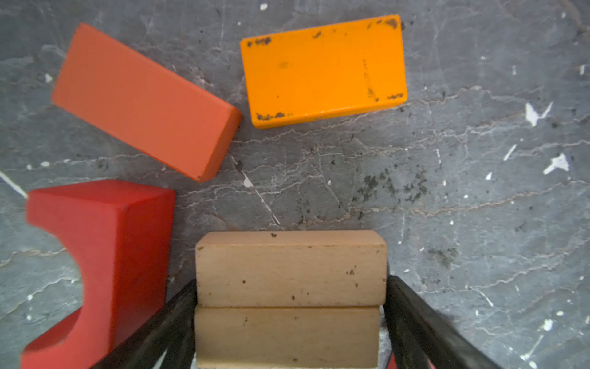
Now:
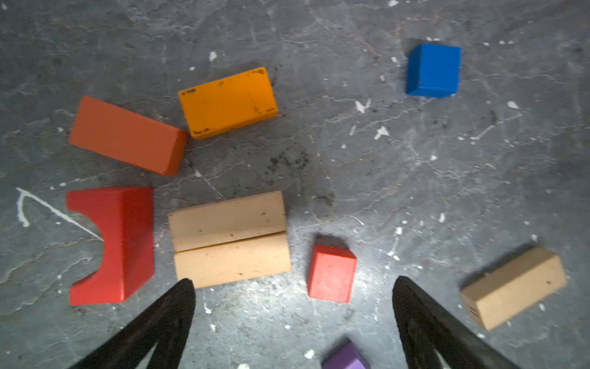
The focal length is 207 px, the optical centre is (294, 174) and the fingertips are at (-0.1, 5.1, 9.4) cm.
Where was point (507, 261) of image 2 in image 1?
out of view
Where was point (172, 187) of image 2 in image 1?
[206, 196]
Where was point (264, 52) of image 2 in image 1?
out of view
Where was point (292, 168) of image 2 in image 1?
[397, 198]
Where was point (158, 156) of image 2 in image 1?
[192, 148]
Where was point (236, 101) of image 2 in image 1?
[339, 71]
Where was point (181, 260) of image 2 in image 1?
[204, 322]
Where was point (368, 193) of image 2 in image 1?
[511, 258]
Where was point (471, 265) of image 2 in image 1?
out of view
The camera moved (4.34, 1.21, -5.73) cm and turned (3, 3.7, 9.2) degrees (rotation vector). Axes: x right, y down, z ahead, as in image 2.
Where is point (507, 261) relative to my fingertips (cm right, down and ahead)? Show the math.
In image 1: out of view, so can't triangulate
Depth by eye ≈ 17.1 cm
Right of the camera ≈ 17.7 cm
Down from the camera ≈ 6.8 cm
Offset = (right, down, depth) − fingertips = (17.7, 6.8, 17.1) − (-0.1, 5.1, 9.4) = (17.8, 1.7, 7.7) cm
Would the fingertips close on that exact spot? no
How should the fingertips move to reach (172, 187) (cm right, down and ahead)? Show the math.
In image 1: (206, 196)
Lens distortion: small
Corrected for the turn = (206, 196) rotated by (-3, -3.7, -9.2) degrees = (195, 223)
Shift in y = 223 − 187 = 36 px
Pixels from centre = 223 − 174 = 49 px
Depth = (focal length × move down − pixels from centre × move ahead) / shift = (207 × 1.21 − 49 × (-5.73)) / 36 = (250.47 − (-280.77)) / 36 = 531.24 / 36 = 14.8 cm
Right of the camera = (x − centre x) × depth / focal length = (172 − 294) × 14.8 / 207 = -8.7 cm
Down from the camera = (y − centre y) × depth / focal length = (187 − 174) × 14.8 / 207 = 0.9 cm
Offset = (right, down, depth) − fingertips = (-8.7, 0.9, 14.8) − (-0.1, 5.1, 9.4) = (-8.6, -4.2, 5.4) cm
Would the fingertips close on that exact spot? no
